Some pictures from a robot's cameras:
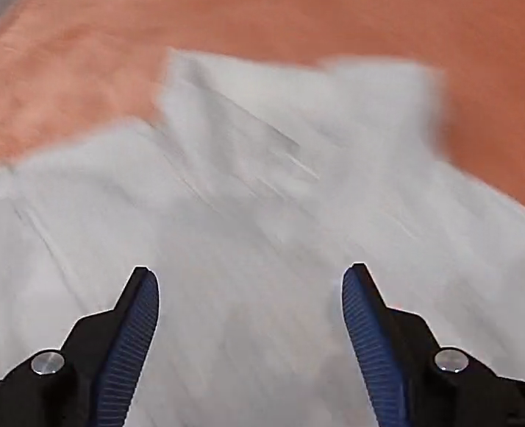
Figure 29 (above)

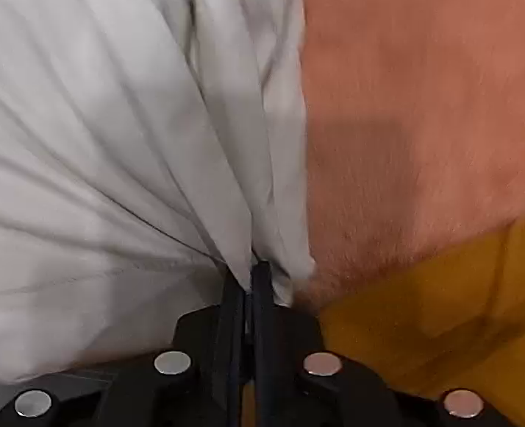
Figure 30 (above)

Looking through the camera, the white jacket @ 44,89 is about 12.2 cm away.
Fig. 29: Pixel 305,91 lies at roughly 34.2 cm from the camera.
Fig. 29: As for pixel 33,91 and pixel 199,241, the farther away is pixel 33,91.
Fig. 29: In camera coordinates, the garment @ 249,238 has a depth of 30.5 cm.
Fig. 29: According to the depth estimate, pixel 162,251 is 31.7 cm from the camera.
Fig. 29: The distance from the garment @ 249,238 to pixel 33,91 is 35.6 cm.
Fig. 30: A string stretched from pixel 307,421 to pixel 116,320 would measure 7.7 cm.
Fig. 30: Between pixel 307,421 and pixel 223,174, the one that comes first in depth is pixel 307,421.
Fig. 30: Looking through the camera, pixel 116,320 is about 13.0 cm away.
